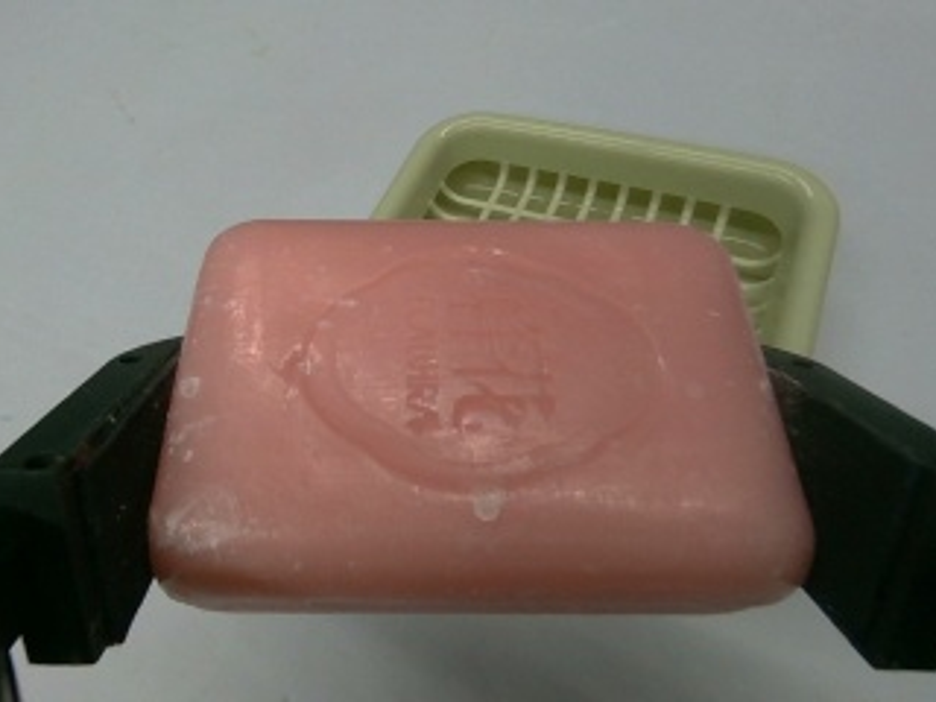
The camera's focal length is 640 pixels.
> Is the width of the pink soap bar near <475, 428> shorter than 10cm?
Yes.
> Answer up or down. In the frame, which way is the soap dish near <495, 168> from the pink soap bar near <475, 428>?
up
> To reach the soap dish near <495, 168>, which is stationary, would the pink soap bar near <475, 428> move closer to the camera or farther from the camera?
farther
